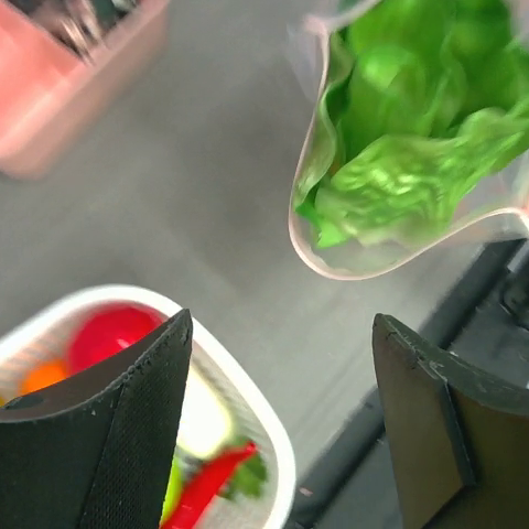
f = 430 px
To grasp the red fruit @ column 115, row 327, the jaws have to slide left.
